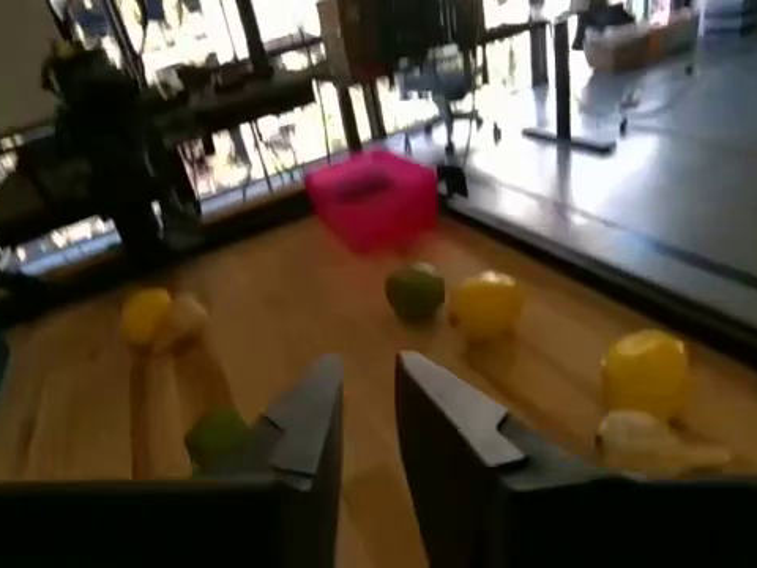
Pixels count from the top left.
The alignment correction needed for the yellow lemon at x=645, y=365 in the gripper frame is 17.7 centimeters to the right and 9.4 centimeters down.
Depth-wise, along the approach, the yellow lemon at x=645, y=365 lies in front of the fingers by 17.1 centimeters.
